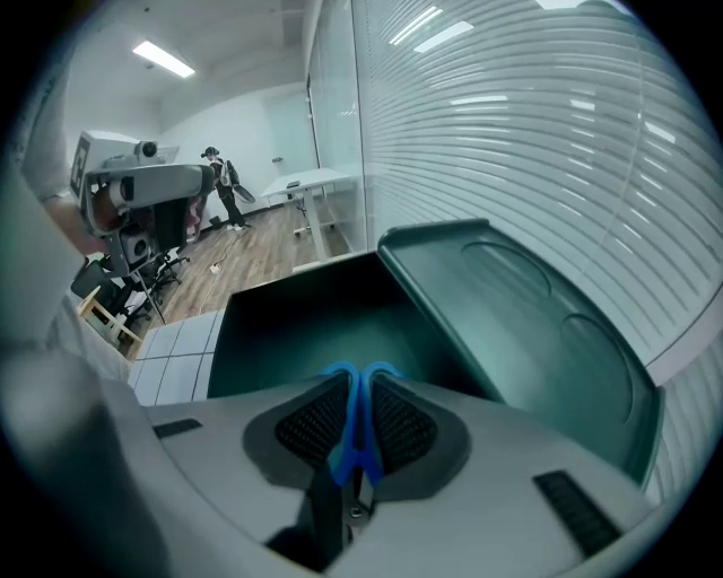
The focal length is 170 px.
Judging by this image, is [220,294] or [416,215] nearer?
[416,215]

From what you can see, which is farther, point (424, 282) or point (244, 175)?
point (244, 175)

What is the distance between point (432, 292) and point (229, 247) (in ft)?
9.68

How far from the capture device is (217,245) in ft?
7.43

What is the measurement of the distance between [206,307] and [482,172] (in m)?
2.05

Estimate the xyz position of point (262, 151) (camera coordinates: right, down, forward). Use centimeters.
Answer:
(-190.3, -259.5, 240.5)

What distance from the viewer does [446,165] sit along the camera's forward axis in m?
0.33

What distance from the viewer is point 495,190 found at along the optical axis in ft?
0.80

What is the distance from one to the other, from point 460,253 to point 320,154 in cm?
283.0

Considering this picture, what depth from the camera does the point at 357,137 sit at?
721 millimetres

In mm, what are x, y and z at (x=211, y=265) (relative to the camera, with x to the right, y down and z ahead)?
(-2011, -315, 1806)

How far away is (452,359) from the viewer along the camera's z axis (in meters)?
0.08

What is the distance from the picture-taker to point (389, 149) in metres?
0.53

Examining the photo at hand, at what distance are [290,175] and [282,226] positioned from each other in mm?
977

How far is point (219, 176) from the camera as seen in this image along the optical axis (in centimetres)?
216.5

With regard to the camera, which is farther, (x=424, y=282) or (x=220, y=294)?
(x=220, y=294)

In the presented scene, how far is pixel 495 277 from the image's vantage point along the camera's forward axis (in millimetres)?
111
